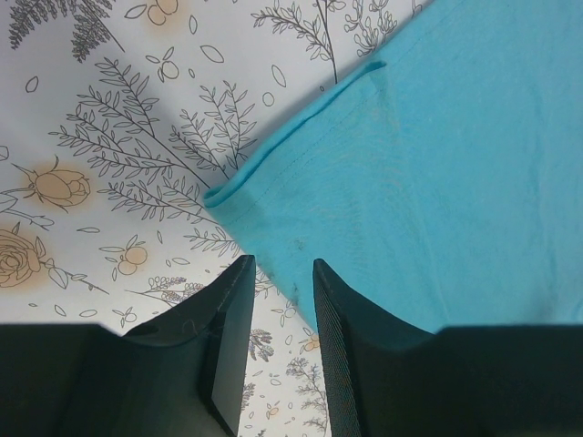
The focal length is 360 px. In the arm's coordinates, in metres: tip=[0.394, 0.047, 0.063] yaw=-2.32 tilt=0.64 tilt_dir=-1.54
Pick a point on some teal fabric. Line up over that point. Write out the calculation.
Teal fabric: pixel (428, 177)
Going straight down, the gripper lands at: (249, 231)
Error right in the image ≈ 0.129 m
Error up in the image ≈ 0.007 m
Image right, in the arm's axes = (cos(yaw), sin(yaw)) = (cos(-2.32), sin(-2.32)) = (-0.681, -0.732)
Image up, in the arm's axes = (-sin(yaw), cos(yaw)) = (0.732, -0.681)
Move = error right × image right + error up × image up = 0.129 × (-0.681, -0.732) + 0.007 × (0.732, -0.681) = (-0.083, -0.099) m
Goal = tip + move = (0.394, 0.047) + (-0.083, -0.099) = (0.311, -0.052) m
Distance to move = √((-0.083)² + (-0.099)²) = 0.129 m
Lined up before moving (within 0.02 m)? 0.129 ≥ 0.02, so no
